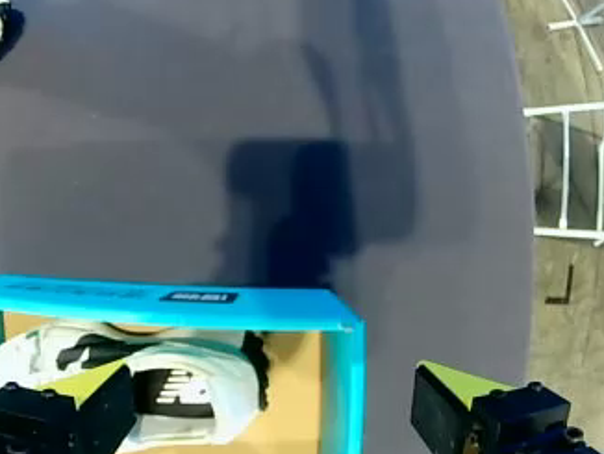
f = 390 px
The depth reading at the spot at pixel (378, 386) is 14.5in.
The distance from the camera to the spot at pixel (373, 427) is 14.4in.
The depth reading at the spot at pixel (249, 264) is 14.3in.
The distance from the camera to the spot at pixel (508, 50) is 15.6in.
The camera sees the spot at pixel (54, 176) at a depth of 14.0in.
